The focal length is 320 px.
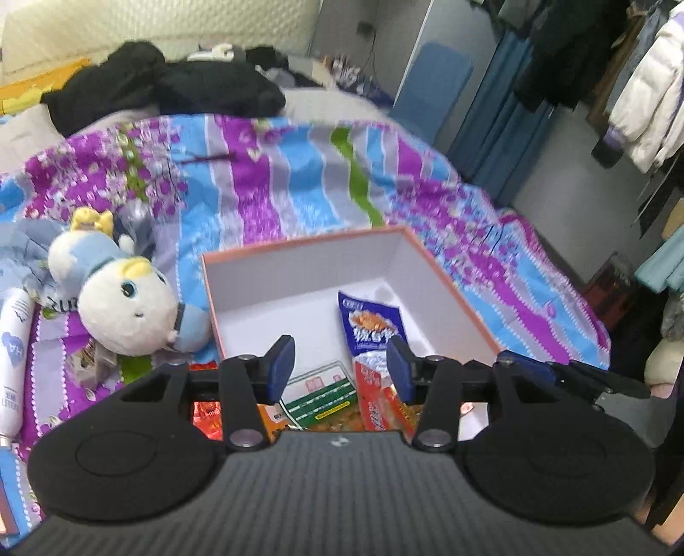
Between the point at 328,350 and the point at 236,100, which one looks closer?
the point at 328,350

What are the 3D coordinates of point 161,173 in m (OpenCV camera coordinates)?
(-0.316, -0.167, 0.483)

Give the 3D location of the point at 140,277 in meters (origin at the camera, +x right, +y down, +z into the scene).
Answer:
(-0.232, 0.011, 0.319)

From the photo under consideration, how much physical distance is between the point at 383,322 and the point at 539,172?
83.32 inches

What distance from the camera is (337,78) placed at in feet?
5.562

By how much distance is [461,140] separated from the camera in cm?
221.8

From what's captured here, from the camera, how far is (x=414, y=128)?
1.648 meters

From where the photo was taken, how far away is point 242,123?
0.583 meters

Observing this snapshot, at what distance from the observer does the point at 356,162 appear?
70.5 cm

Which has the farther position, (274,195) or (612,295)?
(612,295)

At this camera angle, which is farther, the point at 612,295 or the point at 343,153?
the point at 612,295

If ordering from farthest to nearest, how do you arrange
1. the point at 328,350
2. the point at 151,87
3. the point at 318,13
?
the point at 318,13 → the point at 151,87 → the point at 328,350

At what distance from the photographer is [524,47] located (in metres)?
1.477

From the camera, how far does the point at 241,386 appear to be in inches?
3.25

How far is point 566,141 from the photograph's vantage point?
1.636 meters

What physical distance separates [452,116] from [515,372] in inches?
93.47

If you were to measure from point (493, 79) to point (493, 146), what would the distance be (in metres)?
0.514

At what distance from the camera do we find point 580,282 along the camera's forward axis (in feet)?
5.852

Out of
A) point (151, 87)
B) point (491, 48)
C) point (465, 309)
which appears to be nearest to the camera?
point (465, 309)

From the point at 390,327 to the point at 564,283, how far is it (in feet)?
1.653

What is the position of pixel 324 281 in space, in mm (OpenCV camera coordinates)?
(-27, 20, 505)

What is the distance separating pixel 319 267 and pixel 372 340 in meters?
0.132

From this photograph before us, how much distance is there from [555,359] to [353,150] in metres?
0.643
